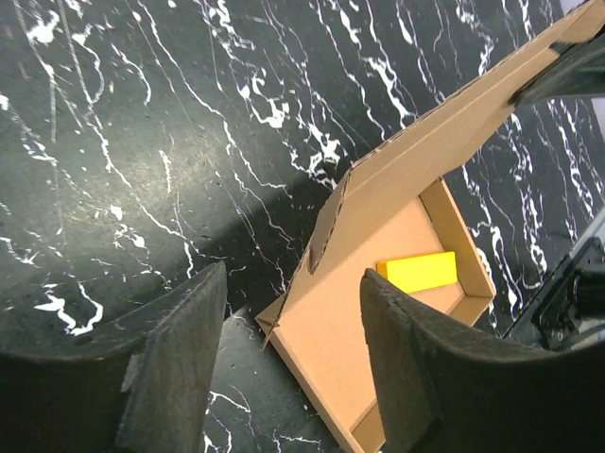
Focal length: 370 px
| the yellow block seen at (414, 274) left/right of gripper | right |
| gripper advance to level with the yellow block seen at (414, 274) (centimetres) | 9.9 |
